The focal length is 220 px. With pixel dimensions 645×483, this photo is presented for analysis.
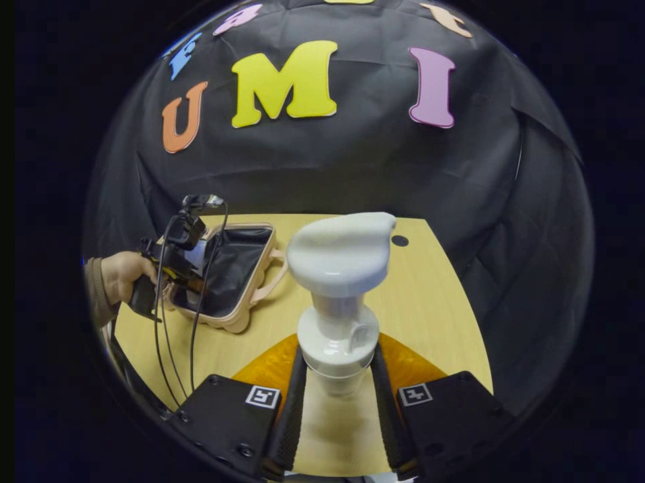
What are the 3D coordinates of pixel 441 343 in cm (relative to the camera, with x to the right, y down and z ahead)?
(23.5, 23.4, 33.0)

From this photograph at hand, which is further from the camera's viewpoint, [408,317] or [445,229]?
[445,229]

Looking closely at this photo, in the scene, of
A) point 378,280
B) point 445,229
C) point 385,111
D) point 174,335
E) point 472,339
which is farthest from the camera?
point 445,229

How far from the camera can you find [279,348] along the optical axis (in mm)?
114

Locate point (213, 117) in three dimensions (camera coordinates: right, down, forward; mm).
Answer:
(-409, -508, 563)

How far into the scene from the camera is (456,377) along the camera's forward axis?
59 mm

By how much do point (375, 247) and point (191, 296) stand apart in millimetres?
467

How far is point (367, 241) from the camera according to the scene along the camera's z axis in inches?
3.07

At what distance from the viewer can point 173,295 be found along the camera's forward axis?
0.406 metres

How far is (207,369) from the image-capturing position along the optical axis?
0.991ft

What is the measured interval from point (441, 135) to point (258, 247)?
659 mm

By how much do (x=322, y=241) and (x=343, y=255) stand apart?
12mm

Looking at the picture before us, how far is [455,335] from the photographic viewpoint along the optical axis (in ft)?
1.106

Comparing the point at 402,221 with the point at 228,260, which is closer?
the point at 228,260

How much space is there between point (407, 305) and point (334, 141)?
530 millimetres

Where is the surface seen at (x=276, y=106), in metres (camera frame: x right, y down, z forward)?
(-0.150, -0.463, 0.504)

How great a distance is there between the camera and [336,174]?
0.619 m

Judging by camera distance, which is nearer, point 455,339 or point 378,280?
point 378,280

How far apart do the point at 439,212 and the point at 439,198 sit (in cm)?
6.5

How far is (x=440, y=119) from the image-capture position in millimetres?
437

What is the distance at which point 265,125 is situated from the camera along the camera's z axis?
556mm

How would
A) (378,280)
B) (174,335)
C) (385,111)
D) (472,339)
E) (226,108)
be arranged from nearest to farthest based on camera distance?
(378,280), (472,339), (174,335), (385,111), (226,108)

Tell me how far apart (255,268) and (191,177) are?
66.0 cm
